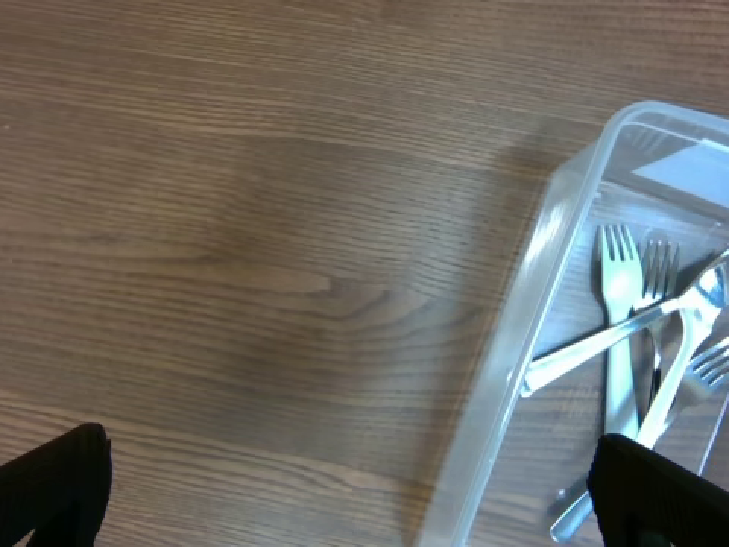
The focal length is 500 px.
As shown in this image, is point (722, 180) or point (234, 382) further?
point (234, 382)

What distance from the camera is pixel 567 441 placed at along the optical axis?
0.33 m

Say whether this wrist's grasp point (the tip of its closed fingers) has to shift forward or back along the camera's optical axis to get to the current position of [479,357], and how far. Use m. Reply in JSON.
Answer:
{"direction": "forward", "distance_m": 0.237}

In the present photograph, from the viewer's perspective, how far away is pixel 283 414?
33.3 centimetres

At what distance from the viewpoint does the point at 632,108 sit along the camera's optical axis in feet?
0.83

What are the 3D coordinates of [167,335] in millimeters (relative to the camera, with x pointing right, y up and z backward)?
(-134, -42, -333)

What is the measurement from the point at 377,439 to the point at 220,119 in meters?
0.24

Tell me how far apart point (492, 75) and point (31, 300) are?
0.35 m

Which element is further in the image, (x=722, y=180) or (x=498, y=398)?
(x=498, y=398)

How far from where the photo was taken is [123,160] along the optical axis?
1.091 ft

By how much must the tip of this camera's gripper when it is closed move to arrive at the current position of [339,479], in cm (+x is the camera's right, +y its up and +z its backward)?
(-1.4, -10.6, -23.9)

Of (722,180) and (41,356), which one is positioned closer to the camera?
(722,180)

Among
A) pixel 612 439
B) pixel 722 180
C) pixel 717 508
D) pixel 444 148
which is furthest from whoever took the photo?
pixel 444 148

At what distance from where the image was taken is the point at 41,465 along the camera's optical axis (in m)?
0.07

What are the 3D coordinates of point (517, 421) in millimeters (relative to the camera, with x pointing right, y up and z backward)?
(103, -100, -333)

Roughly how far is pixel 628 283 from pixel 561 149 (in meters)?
0.10

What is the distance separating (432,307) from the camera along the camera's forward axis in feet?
1.09

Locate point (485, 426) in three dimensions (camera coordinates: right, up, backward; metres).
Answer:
(0.081, -0.103, -0.334)

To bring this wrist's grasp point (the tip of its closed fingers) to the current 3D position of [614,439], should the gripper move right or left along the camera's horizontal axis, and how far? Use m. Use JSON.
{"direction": "right", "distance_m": 0.048}

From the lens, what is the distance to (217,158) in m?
0.33

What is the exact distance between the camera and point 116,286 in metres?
0.33

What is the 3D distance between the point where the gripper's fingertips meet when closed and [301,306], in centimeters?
24.1

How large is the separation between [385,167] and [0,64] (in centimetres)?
27.5

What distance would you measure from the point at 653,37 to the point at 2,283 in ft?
1.55

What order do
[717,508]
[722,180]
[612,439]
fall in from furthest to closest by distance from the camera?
1. [722,180]
2. [612,439]
3. [717,508]

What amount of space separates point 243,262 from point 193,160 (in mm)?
77

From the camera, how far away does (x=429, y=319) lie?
0.33 metres
